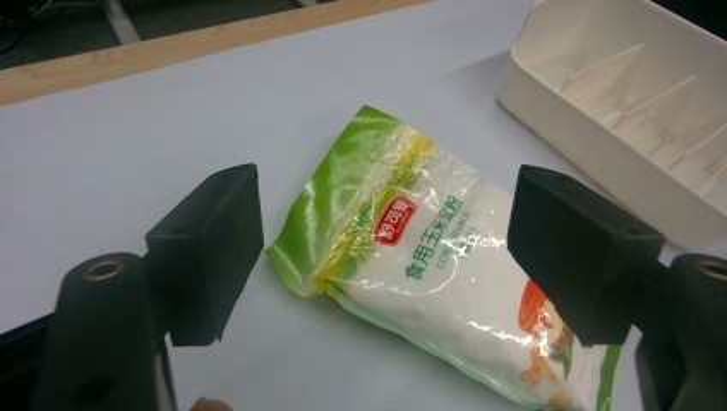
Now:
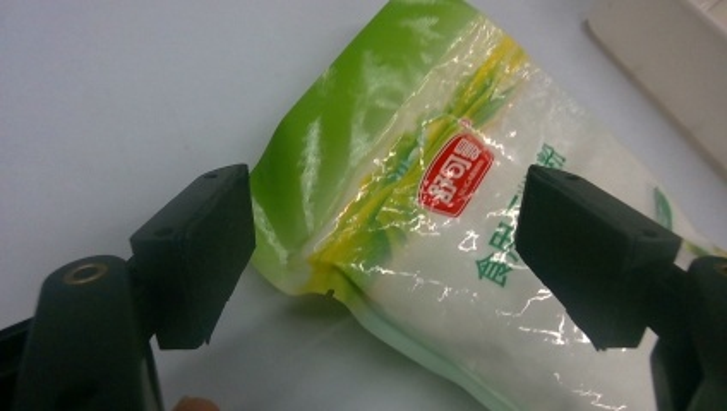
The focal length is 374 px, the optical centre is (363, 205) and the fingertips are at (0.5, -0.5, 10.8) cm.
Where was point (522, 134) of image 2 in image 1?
[434, 191]
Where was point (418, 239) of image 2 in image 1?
[372, 260]
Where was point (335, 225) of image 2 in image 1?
[327, 258]
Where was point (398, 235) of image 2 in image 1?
[361, 259]
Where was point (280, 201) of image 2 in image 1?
[296, 248]
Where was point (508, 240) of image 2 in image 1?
[423, 254]
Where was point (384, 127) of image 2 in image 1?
[351, 199]
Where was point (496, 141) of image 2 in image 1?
[419, 197]
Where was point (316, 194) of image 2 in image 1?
[315, 242]
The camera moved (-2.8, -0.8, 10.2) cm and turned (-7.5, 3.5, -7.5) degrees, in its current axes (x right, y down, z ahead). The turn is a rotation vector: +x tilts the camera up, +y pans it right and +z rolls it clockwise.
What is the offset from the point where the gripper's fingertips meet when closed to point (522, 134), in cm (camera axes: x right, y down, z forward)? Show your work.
Same point in image 1: (434, 191)
Lens distortion: small
With the camera's turn undone = (434, 191) rotated by (7.5, -3.5, 7.5) degrees = (416, 150)
Disparity in x = 416 - 522 = -106 px
Pixels from centre = 416 - 363 = 53 px
Depth = (focal length × move right - pixels from centre × move ahead) / disparity = (374 × (-2.8) - 53 × 10.2) / (-106) = (-1047.2 - 540.6) / (-106) = -1587.8 / (-106) = 15.0 cm
Right of the camera = (x - centre x) × depth / focal length = (522 - 363) × 15.0 / 374 = 6.4 cm
Down from the camera = (y - centre y) × depth / focal length = (134 - 205) × 15.0 / 374 = -2.8 cm
From the fingertips = (right, down, depth) - fingertips = (6.4, -2.8, 15.0) - (0.5, -0.5, 10.8) = (5.9, -2.3, 4.2) cm
Would closing now pinch that exact spot? no
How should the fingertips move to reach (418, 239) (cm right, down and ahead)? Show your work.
Same point in image 1: (372, 260)
Lens distortion: small
With the camera's turn undone = (372, 260) rotated by (7.5, -3.5, 7.5) degrees = (345, 210)
Disparity in x = 345 - 418 = -73 px
Pixels from centre = 345 - 363 = -18 px
Depth = (focal length × move right - pixels from centre × move ahead) / disparity = (374 × (-2.8) - (-18) × 10.2) / (-73) = (-1047.2 - (-183.6)) / (-73) = -863.6 / (-73) = 11.8 cm
Right of the camera = (x - centre x) × depth / focal length = (418 - 363) × 11.8 / 374 = 1.7 cm
Down from the camera = (y - centre y) × depth / focal length = (239 - 205) × 11.8 / 374 = 1.1 cm
From the fingertips = (right, down, depth) - fingertips = (1.7, 1.1, 11.8) - (0.5, -0.5, 10.8) = (1.2, 1.6, 1.0) cm
Would closing now pinch that exact spot? maybe
